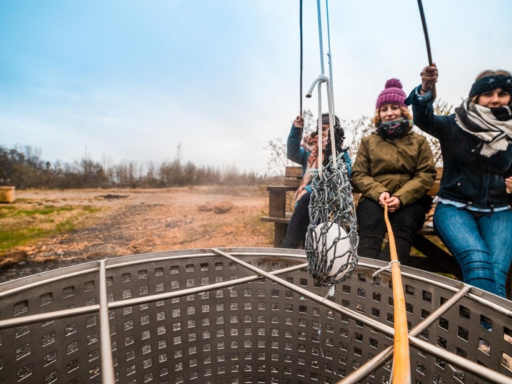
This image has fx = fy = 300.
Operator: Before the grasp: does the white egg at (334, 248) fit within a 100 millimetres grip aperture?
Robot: yes
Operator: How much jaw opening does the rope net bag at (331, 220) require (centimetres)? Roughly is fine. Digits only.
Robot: 11
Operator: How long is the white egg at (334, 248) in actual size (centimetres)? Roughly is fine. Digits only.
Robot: 14
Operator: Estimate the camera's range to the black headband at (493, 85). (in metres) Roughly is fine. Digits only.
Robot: 1.35
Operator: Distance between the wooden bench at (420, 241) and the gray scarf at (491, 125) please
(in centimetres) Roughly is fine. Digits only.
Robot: 74
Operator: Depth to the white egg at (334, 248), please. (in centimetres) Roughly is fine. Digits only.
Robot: 74
